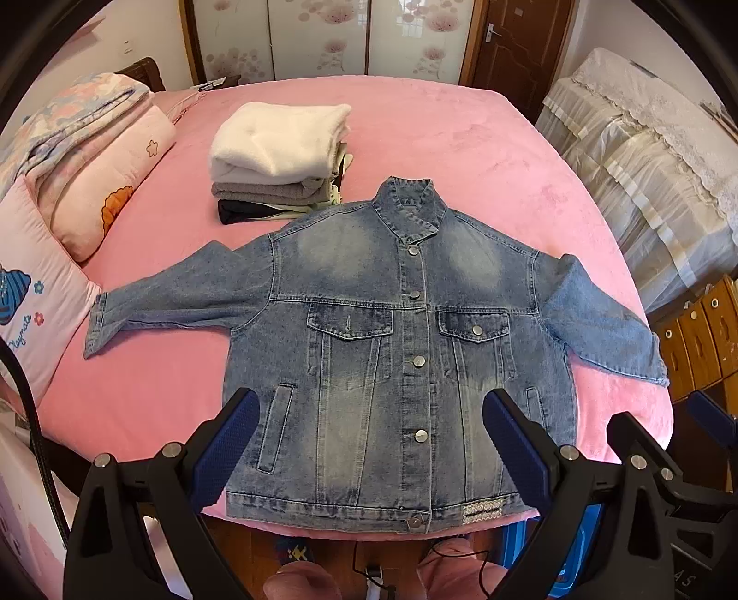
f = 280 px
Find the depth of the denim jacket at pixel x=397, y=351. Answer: The depth is 0.403 meters.
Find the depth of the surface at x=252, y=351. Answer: The depth is 0.386 meters.
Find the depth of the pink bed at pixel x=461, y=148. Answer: The depth is 0.707 meters.
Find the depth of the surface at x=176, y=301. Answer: The depth is 0.405 meters.
